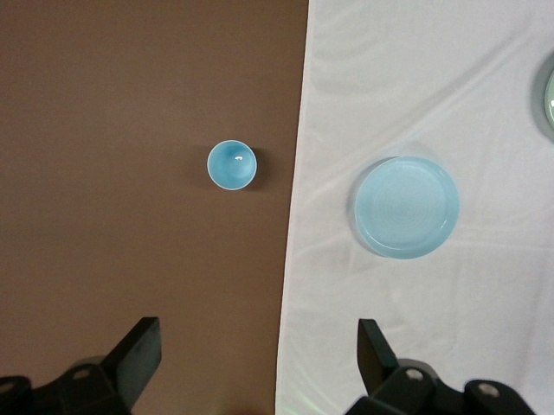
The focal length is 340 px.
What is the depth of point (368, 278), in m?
0.63
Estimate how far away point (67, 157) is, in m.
0.60
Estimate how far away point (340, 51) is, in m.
0.56
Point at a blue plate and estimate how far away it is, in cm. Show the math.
Location: (407, 207)
Edges: (355, 207), (459, 207)
Span in pixels = 459 − 355 = 104 px
Real span ≈ 18.4 cm
Distance = focal length × real span / span in pixels = 340 × 18.4 / 104 = 60.2 cm
